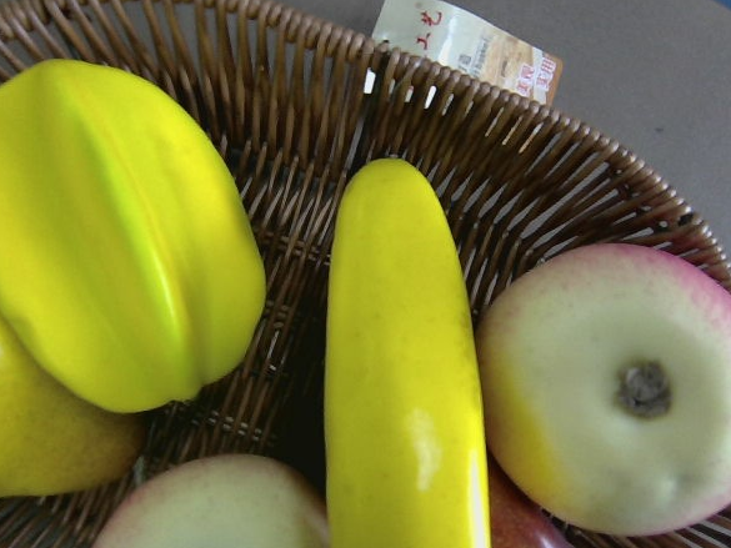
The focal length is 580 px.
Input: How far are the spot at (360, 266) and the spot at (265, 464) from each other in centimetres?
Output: 6.5 centimetres
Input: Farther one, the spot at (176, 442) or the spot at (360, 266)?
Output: the spot at (176, 442)
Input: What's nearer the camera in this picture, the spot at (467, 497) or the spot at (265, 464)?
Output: the spot at (467, 497)
